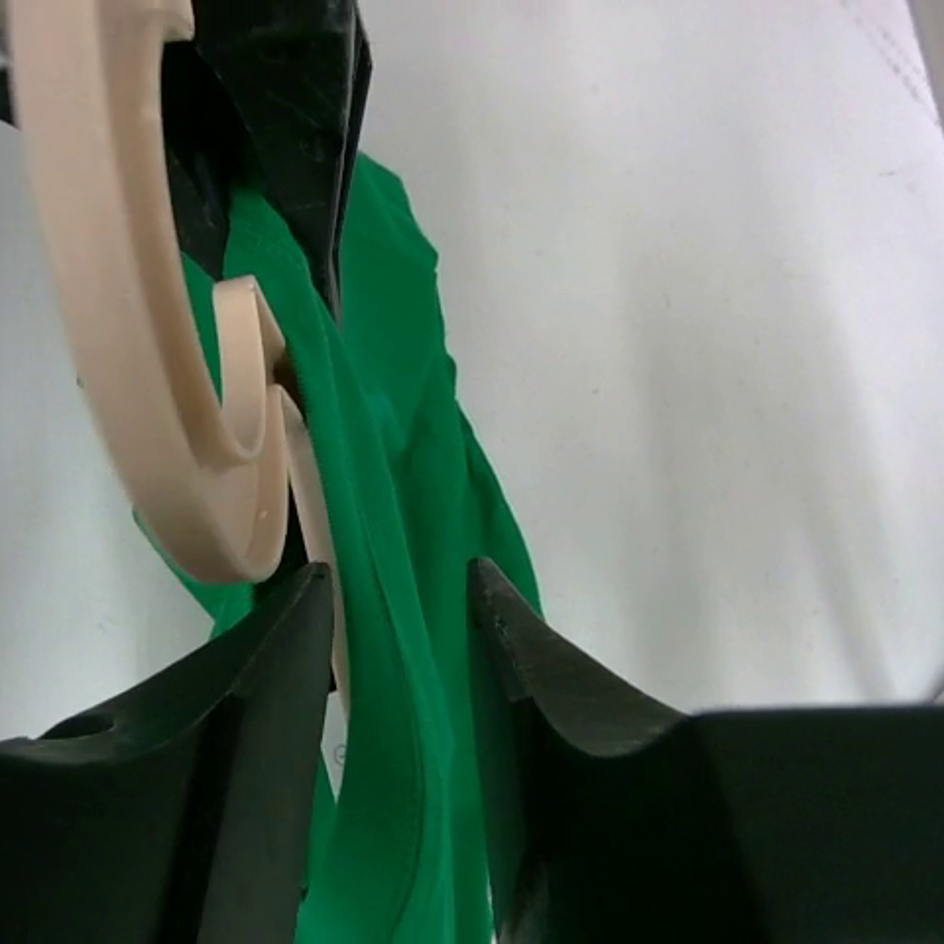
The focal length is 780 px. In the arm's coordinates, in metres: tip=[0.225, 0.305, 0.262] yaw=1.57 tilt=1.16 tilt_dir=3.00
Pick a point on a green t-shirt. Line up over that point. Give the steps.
Green t-shirt: at (415, 506)
Spot straight below the gripper: (267, 646)
Gap right in the picture ≈ 0.062 m
Gap up in the picture ≈ 0.063 m
Picture right, in the arm's axes = (cos(yaw), sin(yaw)) = (cos(1.57), sin(1.57)) = (0.001, 1.000)
Picture up, in the arm's axes = (-sin(yaw), cos(yaw)) = (-1.000, 0.001)
Move = gap right × picture right + gap up × picture up = 0.062 × (0.001, 1.000) + 0.063 × (-1.000, 0.001) = (-0.063, 0.062) m
Goal = tip + move = (0.225, 0.305) + (-0.063, 0.062) = (0.162, 0.367) m
Distance to move = √((-0.063)² + 0.062²) = 0.088 m
Lined up before the move (within 0.02 m)? 0.088 ≥ 0.02, so no
